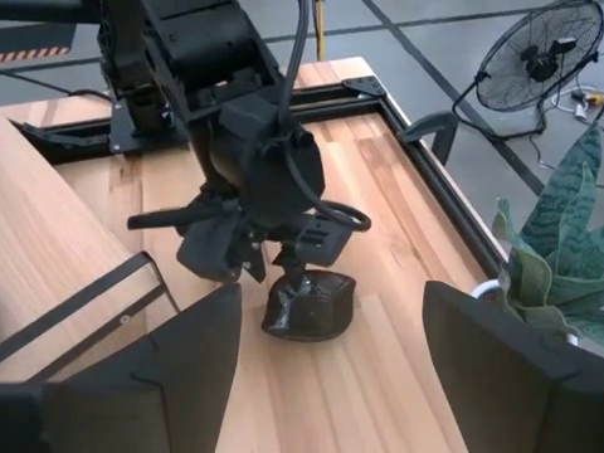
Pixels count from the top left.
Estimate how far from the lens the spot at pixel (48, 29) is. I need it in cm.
257.6 cm, roughly.
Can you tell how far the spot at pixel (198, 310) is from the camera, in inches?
That's 3.3 in.
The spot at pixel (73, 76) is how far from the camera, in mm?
2272 mm.
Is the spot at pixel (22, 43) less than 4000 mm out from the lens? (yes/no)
yes
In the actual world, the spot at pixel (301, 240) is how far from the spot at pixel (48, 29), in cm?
That's roughly 303.7 cm.
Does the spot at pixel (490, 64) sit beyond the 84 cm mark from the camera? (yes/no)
yes
